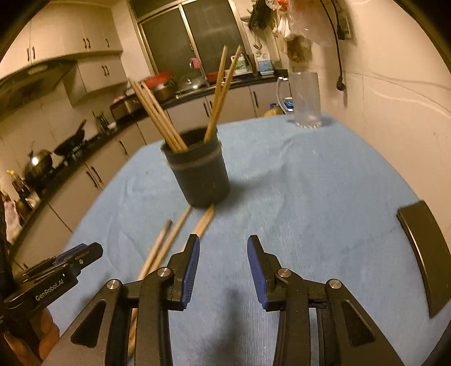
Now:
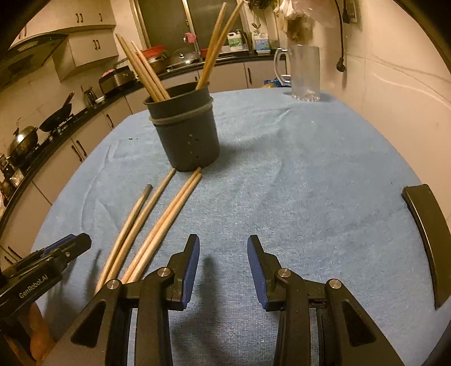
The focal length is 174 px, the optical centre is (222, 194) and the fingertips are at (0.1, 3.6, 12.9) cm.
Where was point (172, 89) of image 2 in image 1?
[185, 136]
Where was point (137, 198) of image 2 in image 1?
[158, 232]
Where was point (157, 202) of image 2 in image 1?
[177, 236]
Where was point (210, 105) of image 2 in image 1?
[219, 150]
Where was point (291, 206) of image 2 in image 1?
[291, 238]
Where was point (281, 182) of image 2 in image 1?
[283, 216]
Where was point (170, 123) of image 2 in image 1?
[185, 168]
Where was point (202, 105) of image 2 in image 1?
[212, 150]
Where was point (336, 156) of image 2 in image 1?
[335, 185]
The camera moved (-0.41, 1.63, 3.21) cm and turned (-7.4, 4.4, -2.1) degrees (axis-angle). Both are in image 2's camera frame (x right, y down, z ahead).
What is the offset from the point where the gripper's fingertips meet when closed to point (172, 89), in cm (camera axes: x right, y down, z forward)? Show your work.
In image 1: (185, 136)
Lens distortion: too large to triangulate
Estimated depth ~ 19.9 cm
Right of the camera ~ -6.8 cm
Down from the camera ~ -14.3 cm
Offset = (right, down, depth) - fingertips = (-6.8, -14.3, 19.9) - (0.1, 3.6, 12.9) = (-6.9, -17.9, 7.0) cm
Would closing now pinch that exact spot? no
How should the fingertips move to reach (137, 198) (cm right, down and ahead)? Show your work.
In image 1: (158, 232)
Lens distortion: small
With the camera's turn undone = (158, 232) rotated by (7.4, -4.4, 2.1) degrees = (143, 207)
Parallax in y = 207 - 198 = 9 px, too small to triangulate
Estimated depth ~ 20.6 cm
Right of the camera ~ -11.0 cm
Down from the camera ~ 0.5 cm
Offset = (right, down, depth) - fingertips = (-11.0, 0.5, 20.6) - (0.1, 3.6, 12.9) = (-11.1, -3.1, 7.7) cm
Would closing now pinch that exact spot? no
